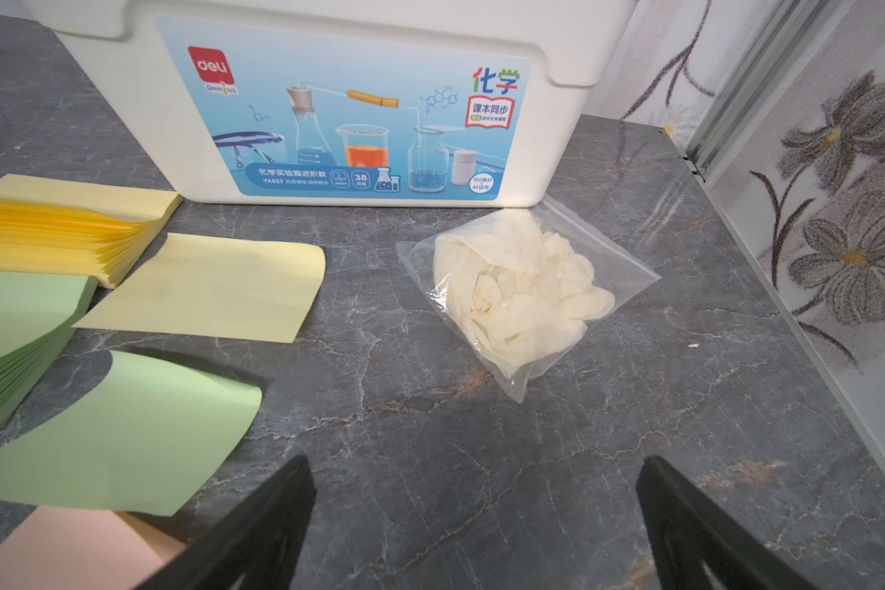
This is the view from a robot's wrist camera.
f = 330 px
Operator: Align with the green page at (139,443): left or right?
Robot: left
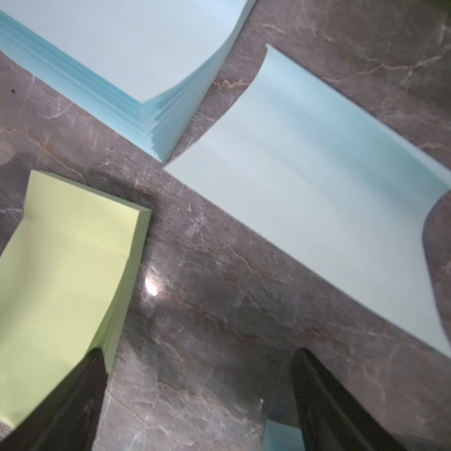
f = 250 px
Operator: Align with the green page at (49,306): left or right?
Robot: left
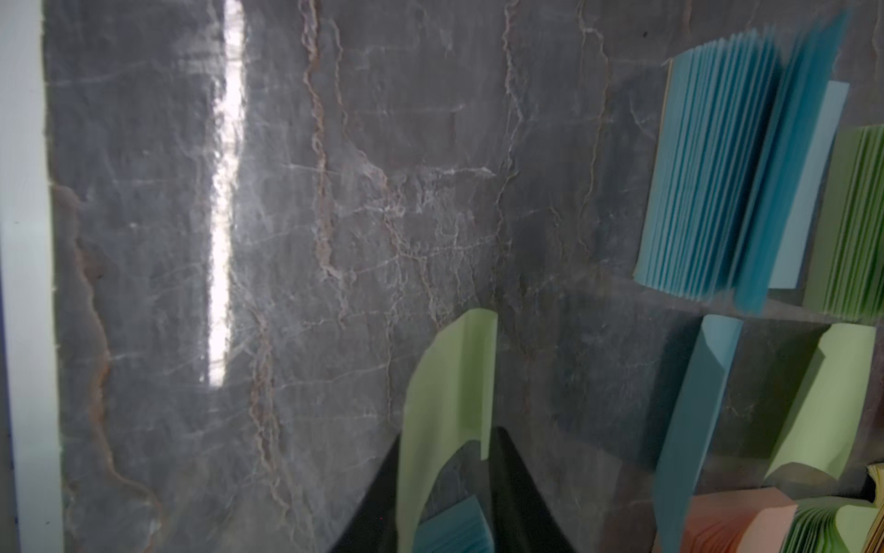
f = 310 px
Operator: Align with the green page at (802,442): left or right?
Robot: right
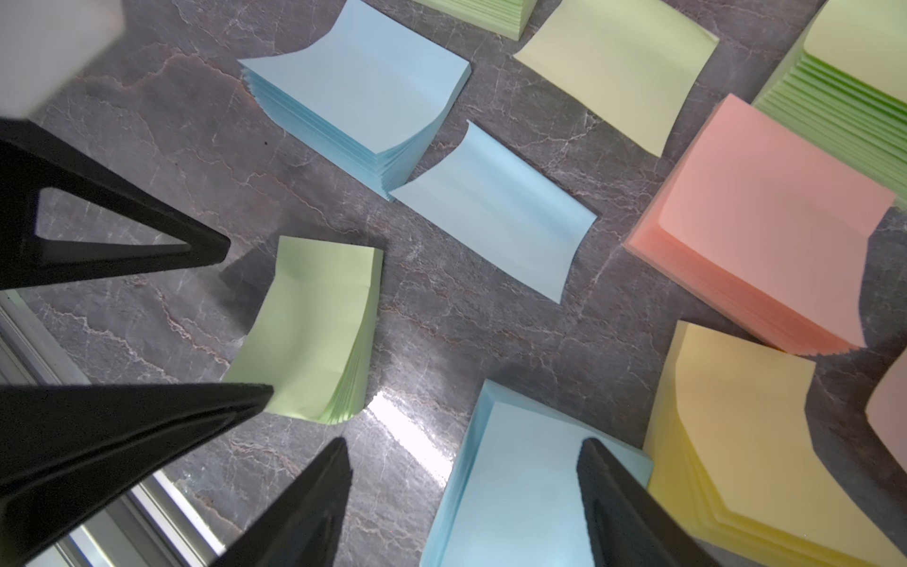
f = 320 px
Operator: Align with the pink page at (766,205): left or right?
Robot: right
